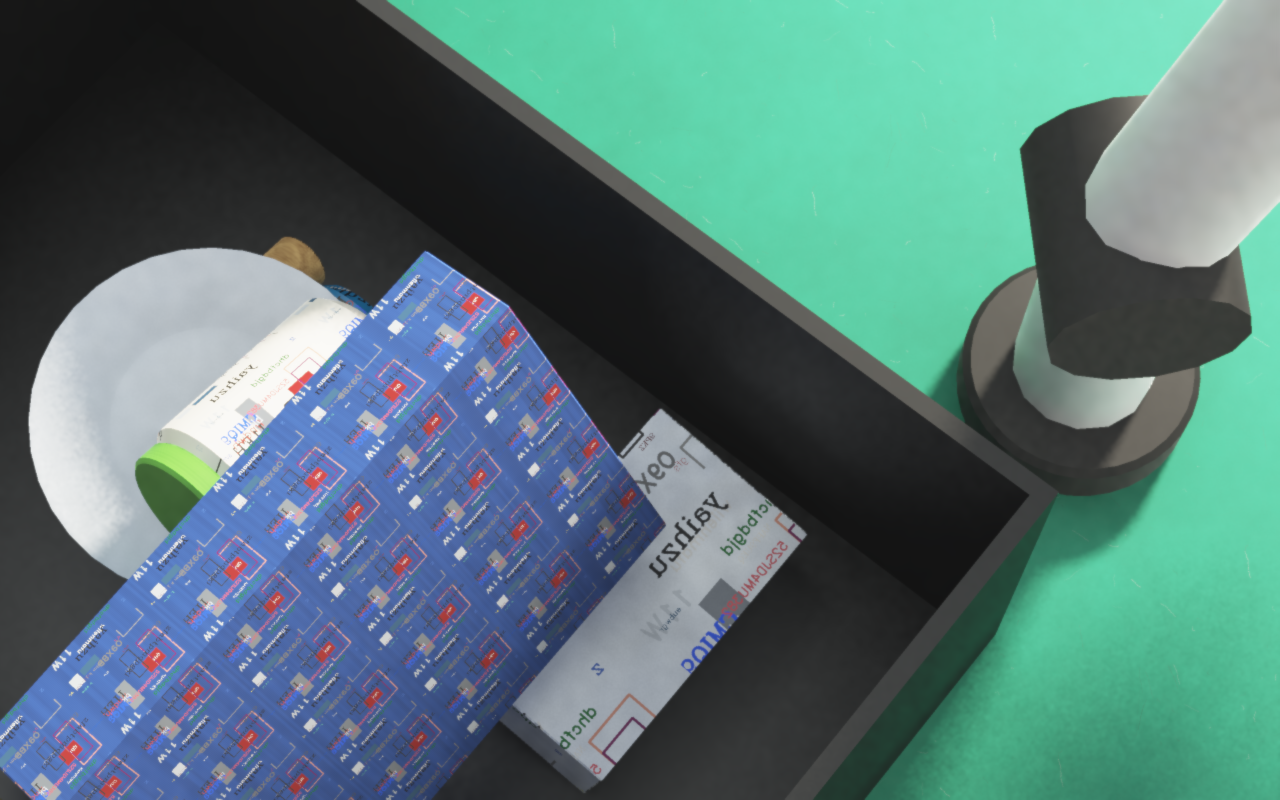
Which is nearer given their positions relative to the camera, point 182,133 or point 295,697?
point 295,697

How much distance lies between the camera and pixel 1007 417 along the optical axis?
140.9 centimetres

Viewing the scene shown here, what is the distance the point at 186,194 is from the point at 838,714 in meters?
0.465

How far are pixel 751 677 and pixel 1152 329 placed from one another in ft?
0.955

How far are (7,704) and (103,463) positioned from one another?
143 mm

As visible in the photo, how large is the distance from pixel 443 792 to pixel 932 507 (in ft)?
0.964

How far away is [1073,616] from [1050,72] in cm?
32.5

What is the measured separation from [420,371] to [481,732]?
0.222m

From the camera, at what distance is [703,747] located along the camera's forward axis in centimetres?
137.4

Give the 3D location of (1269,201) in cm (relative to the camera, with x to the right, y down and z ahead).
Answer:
(27.5, -8.7, 116.5)

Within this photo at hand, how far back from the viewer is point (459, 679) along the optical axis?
4.078 feet

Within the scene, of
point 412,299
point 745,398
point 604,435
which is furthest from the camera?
point 604,435

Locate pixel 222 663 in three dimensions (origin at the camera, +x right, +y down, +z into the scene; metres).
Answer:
(-0.175, 0.110, 1.116)

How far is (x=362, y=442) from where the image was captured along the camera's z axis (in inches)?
44.43

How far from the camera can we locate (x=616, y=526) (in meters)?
1.275

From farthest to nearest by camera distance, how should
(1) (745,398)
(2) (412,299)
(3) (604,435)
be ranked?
(3) (604,435) → (1) (745,398) → (2) (412,299)

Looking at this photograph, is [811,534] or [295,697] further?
[811,534]

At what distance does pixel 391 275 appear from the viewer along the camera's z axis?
1.473 metres

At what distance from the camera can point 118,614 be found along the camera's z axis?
112.7 centimetres

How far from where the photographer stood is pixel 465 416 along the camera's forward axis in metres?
1.153

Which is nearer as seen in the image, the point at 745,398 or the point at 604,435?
the point at 745,398

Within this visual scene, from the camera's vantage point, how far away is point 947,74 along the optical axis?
152.5cm

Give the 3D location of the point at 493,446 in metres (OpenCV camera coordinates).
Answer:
(-0.065, 0.021, 1.177)
